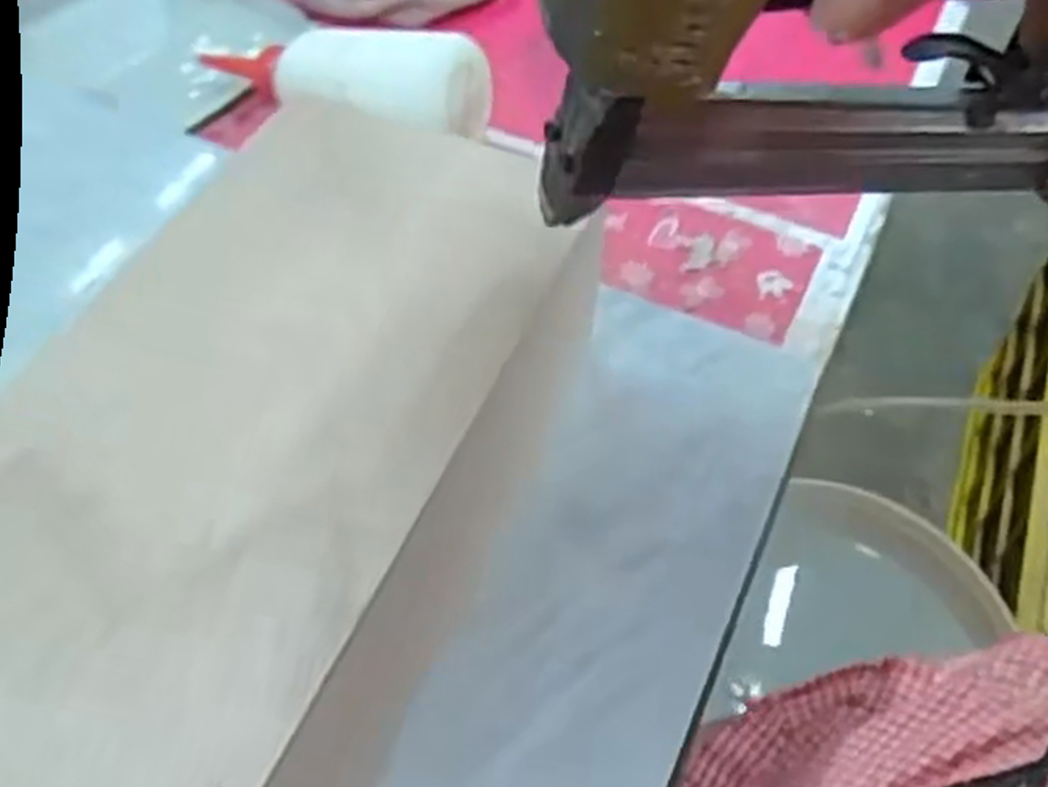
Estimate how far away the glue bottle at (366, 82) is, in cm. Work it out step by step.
Opposite edges: (198, 54), (491, 110)
Actual size ≈ 14.7 cm
Apparent size = √((491 - 198)² + (110 - 54)²) = 298 px
Focal length ≈ 1100 px
Depth = focal length · actual size / apparent size = 1100 · 14.7 / 298 = 54.3 cm
